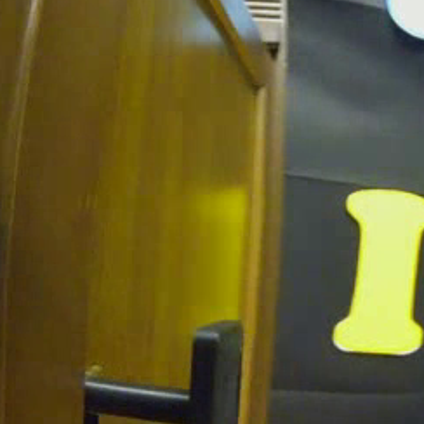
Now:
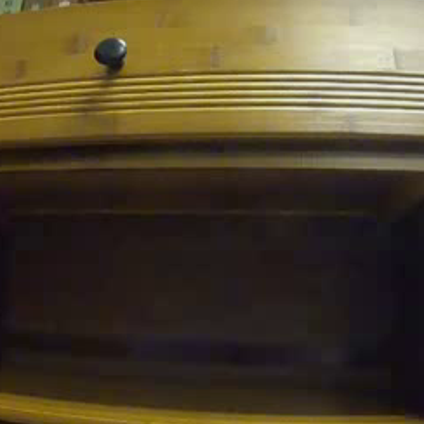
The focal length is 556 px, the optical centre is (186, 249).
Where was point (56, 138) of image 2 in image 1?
out of view
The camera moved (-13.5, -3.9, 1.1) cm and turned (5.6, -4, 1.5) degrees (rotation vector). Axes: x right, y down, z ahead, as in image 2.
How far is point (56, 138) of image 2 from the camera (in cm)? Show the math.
Same point in image 1: out of view, so can't triangulate
Depth ≈ 42.0 cm
